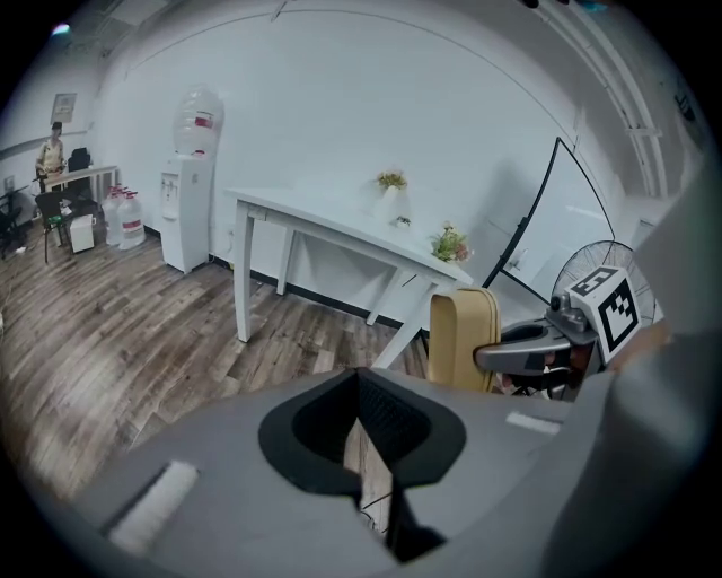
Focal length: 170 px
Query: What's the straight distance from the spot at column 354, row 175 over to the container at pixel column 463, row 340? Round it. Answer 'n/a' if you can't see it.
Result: Around 102 cm.
